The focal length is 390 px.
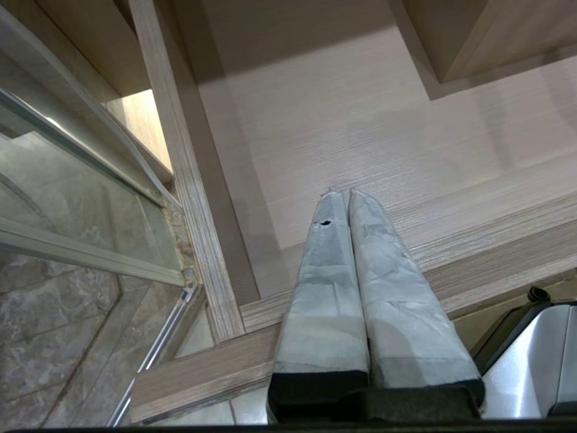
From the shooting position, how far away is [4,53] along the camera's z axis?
0.305m

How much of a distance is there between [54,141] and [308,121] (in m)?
0.239

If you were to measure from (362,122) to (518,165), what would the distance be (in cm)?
16.2

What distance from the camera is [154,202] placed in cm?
58.6

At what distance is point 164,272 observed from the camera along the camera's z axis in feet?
1.668

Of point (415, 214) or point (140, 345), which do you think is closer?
point (415, 214)

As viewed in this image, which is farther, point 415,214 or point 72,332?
point 72,332

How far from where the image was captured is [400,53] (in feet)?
1.336

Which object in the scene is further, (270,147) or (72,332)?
(72,332)

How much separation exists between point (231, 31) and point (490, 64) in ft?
0.907

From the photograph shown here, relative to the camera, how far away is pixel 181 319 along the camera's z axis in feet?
1.859

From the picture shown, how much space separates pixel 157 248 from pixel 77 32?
0.264 meters

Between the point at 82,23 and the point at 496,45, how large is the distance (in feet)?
1.254

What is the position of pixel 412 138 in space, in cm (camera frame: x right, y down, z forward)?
(12.3, -7.8, 38.3)

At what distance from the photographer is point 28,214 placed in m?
0.284

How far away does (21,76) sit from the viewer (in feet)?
1.074

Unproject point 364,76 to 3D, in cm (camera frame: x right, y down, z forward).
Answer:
(7.8, -14.7, 40.3)

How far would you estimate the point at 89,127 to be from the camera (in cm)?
41.7

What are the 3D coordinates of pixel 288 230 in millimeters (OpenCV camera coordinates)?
(-1, 13, 365)

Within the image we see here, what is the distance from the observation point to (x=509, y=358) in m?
0.334

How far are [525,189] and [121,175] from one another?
454 millimetres
